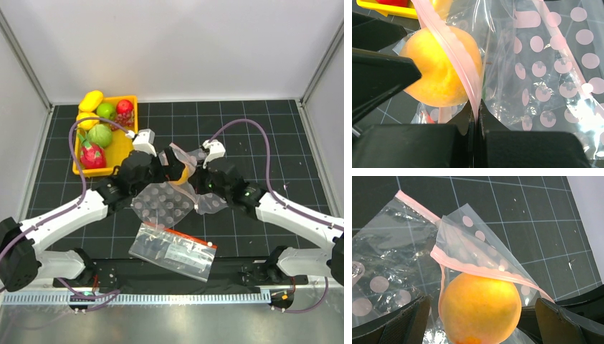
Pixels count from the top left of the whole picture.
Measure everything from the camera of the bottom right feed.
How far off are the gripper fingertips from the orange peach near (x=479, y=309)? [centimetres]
0.6
